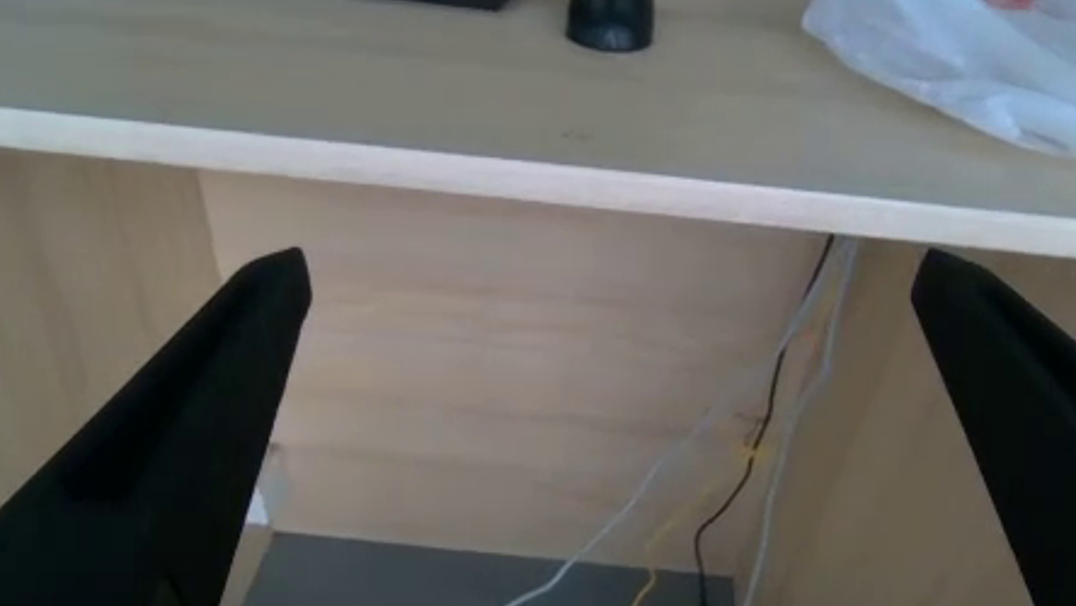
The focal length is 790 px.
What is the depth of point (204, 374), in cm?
9.6
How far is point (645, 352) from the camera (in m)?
0.963
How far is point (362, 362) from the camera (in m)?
1.010
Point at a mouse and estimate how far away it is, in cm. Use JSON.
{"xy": [609, 13], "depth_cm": 43.3}
